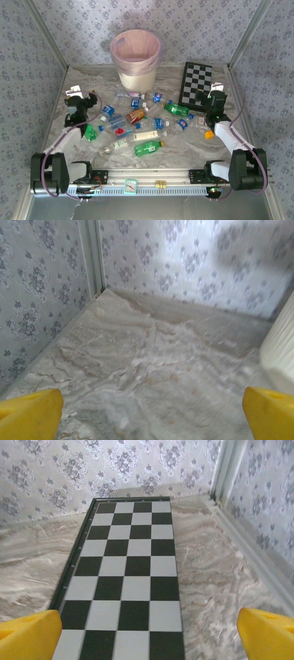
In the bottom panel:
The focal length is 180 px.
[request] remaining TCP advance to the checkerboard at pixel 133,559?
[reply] roughly 19 centimeters
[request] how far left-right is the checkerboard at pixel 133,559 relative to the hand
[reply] 2 centimeters to the left
